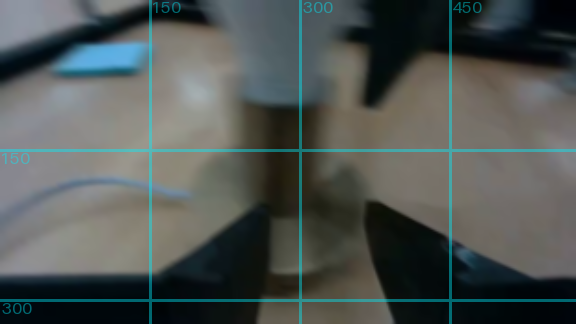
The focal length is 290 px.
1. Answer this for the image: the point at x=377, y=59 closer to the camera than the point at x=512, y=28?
Yep
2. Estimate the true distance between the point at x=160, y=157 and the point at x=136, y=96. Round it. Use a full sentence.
The Euclidean distance from the point at x=160, y=157 to the point at x=136, y=96 measures 4 in.
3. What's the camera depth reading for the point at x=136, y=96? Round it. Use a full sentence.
In camera coordinates, the point at x=136, y=96 has a depth of 10 in.
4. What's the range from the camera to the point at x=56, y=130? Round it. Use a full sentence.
The distance between the lens and the point at x=56, y=130 is 8 in.
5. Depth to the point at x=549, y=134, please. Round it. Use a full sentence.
From the lens, the point at x=549, y=134 is about 9 in away.
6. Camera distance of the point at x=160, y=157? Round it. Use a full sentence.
The z-distance from the camera to the point at x=160, y=157 is 8 in.
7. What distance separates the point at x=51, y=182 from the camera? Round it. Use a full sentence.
In camera coordinates, the point at x=51, y=182 has a depth of 7 in.
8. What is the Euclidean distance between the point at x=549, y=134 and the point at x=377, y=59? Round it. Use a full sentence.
The segment joining the point at x=549, y=134 and the point at x=377, y=59 has a length of 8 in.
